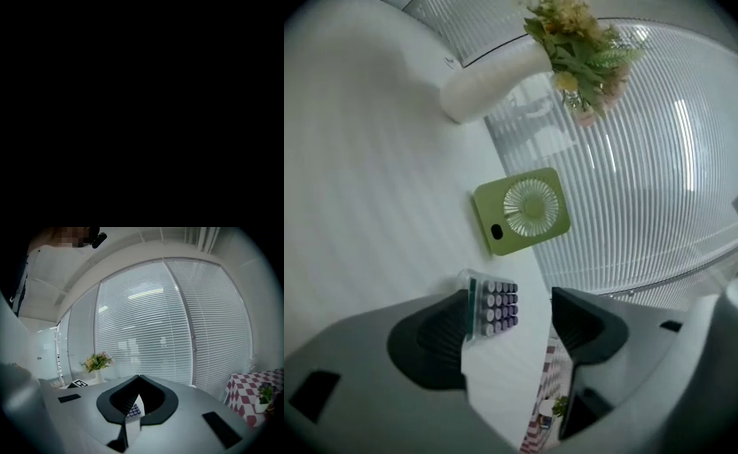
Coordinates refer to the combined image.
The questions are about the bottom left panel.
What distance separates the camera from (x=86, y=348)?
31.89 inches

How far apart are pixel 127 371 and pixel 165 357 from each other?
1.252 feet

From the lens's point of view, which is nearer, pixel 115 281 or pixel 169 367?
pixel 169 367

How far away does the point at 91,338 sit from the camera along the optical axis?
0.775 meters

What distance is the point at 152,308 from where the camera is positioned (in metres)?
0.566

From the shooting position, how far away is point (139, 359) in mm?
588

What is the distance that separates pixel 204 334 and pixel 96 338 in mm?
1144

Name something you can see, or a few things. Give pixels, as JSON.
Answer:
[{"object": "calculator", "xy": [133, 408]}]

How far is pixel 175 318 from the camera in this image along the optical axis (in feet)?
1.676

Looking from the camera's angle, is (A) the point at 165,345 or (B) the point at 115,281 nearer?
(A) the point at 165,345

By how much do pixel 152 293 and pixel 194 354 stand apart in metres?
0.673

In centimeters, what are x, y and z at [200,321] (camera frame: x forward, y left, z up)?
(45.2, -49.6, 17.3)

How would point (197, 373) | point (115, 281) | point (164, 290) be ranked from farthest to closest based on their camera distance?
point (115, 281) > point (164, 290) > point (197, 373)

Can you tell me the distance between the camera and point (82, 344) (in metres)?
0.840

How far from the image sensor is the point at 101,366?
1.565ft

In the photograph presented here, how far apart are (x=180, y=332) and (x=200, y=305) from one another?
0.335m

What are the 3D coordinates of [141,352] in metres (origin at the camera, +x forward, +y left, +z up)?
(0.586, 0.011, -0.092)

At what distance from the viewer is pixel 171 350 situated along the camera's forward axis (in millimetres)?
514
